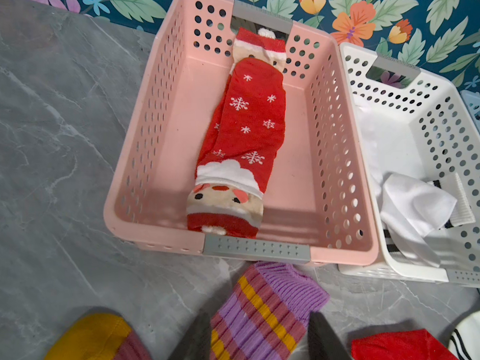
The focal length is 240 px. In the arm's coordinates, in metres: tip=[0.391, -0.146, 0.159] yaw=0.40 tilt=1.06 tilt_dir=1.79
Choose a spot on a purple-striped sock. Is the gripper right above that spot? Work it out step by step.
Purple-striped sock: at (259, 328)
Where the gripper would land: (214, 338)
Offset right in the image ~ 0.038 m
Offset up in the image ~ 0.008 m
Image right, in the arm's axes = (cos(yaw), sin(yaw)) = (cos(0.40), sin(0.40)) = (0.921, 0.389)
Image up, in the arm's axes = (-sin(yaw), cos(yaw)) = (-0.389, 0.921)
Move = offset right * image right + offset up * image up = 0.038 * (0.921, 0.389) + 0.008 * (-0.389, 0.921) = (0.032, 0.022) m
Goal = tip + move = (0.391, -0.146) + (0.032, 0.022) = (0.423, -0.124) m
Distance to move = sqrt(0.032**2 + 0.022**2) = 0.039 m
Lined up (within 0.02 m)? 0.039 >= 0.02, so no
